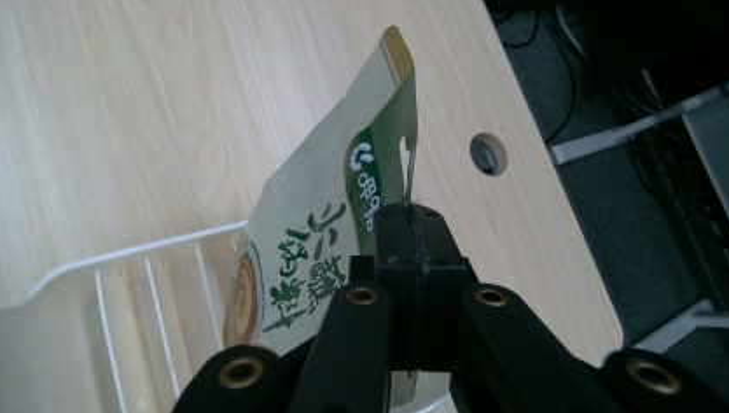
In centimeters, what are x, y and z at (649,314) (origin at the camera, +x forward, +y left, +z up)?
(136.0, -103.3, -39.0)

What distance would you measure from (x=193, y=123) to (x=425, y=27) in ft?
0.88

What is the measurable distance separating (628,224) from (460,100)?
4.485 feet

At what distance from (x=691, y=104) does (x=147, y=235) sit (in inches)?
63.17

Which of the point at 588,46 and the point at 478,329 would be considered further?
the point at 588,46

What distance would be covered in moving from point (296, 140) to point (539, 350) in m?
0.30

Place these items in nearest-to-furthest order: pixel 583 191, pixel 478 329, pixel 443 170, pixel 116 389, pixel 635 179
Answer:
pixel 478 329, pixel 116 389, pixel 443 170, pixel 583 191, pixel 635 179

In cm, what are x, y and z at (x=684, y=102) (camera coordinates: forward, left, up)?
(125.9, -107.4, 34.9)

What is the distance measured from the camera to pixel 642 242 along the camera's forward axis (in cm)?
143.0

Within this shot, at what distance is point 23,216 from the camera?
252mm

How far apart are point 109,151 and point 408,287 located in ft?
0.94

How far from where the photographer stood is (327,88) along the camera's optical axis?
355mm

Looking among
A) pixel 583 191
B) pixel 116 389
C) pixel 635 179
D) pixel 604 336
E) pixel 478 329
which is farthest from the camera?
pixel 635 179

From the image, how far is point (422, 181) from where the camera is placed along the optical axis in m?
0.37

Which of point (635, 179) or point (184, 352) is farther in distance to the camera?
point (635, 179)

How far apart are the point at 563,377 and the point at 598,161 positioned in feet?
5.42

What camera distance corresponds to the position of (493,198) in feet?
1.29

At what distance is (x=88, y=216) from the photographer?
26.5 centimetres

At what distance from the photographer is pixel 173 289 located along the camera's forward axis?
0.884ft

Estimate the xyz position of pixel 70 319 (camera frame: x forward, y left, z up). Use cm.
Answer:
(23.9, 18.5, -7.1)

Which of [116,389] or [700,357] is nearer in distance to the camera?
[116,389]

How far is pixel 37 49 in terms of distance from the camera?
278mm

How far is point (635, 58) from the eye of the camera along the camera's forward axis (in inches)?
50.31
